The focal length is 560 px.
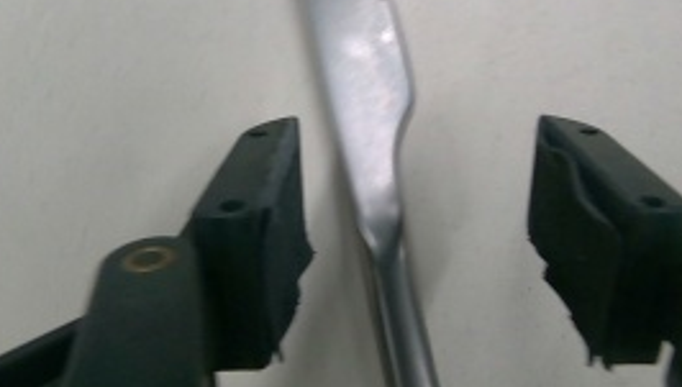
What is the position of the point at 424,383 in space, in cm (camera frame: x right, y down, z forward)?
(1.9, 4.4, 12.7)

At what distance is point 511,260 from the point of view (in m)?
0.131

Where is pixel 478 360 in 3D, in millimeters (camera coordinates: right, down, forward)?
(33, 39, 130)

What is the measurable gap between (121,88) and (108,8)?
17 millimetres

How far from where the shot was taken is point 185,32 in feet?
0.406

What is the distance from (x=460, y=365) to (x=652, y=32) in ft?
0.319

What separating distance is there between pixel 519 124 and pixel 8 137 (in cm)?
11.3

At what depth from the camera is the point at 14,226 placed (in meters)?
0.119

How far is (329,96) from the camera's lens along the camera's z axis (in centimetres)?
12.7

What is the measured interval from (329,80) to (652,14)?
86 millimetres

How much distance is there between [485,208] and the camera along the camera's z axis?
0.131 m

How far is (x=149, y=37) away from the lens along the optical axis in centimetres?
12.3

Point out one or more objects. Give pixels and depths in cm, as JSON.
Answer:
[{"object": "knife", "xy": [370, 70], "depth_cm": 12.8}]

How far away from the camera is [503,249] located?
0.131m

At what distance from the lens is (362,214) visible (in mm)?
127
